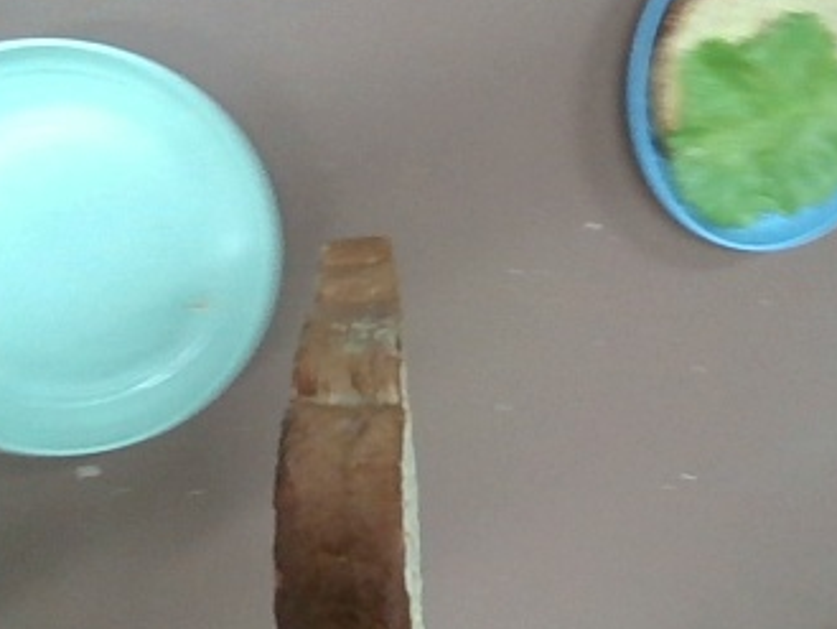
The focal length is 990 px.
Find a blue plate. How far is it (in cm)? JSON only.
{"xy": [47, 233], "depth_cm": 47.2}
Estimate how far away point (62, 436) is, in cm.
49.0
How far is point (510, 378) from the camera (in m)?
0.587
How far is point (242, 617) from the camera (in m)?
0.571
